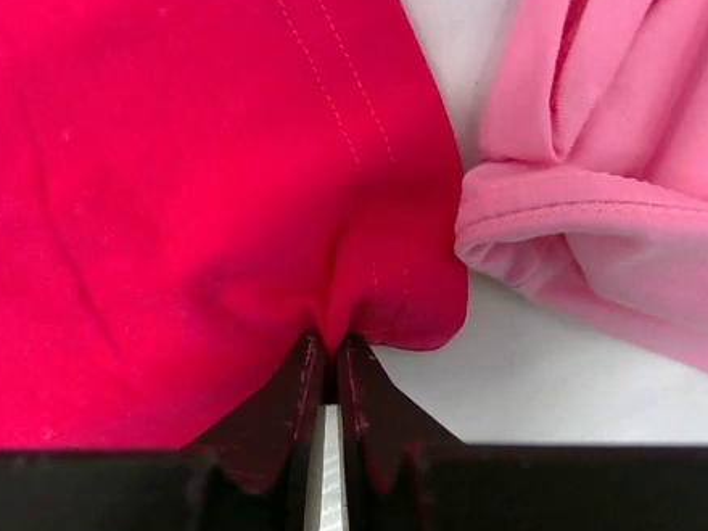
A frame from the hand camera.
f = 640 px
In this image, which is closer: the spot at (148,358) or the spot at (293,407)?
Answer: The spot at (293,407).
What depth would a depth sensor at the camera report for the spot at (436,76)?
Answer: Approximately 0.131 metres.
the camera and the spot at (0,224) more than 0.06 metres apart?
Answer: Yes.
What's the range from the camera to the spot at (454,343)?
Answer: Approximately 0.152 metres.
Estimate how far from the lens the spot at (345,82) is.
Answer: Approximately 0.128 metres.
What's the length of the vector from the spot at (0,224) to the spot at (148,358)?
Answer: Approximately 0.042 metres.
